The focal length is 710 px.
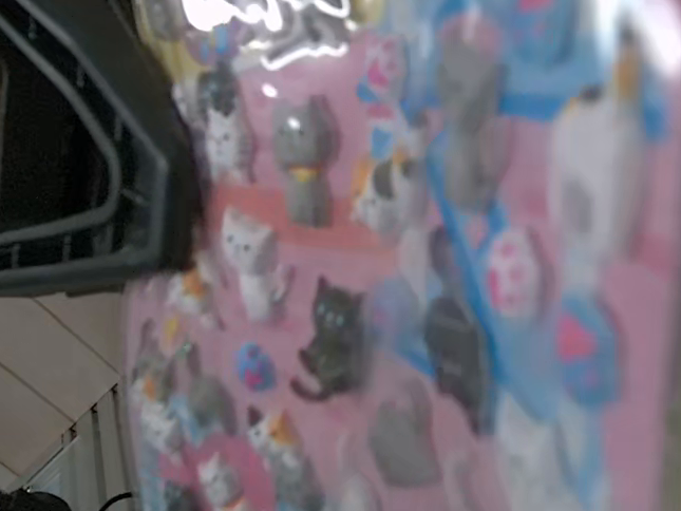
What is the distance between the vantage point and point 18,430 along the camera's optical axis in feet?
2.800

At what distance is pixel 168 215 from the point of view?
0.093 m

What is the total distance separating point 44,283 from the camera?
0.375ft

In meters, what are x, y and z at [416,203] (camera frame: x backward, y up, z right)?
(-0.065, 0.005, 0.007)

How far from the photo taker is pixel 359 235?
0.072 meters

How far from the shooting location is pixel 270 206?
0.082 metres

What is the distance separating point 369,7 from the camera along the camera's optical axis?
6.4 centimetres

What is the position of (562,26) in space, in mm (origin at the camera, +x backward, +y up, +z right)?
(-48, 15, 16)

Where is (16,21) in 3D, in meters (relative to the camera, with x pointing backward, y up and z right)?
(-0.118, 0.036, -0.052)

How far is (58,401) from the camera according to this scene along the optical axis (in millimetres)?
853

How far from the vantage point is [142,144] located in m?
0.096

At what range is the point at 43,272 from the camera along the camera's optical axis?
0.113 metres
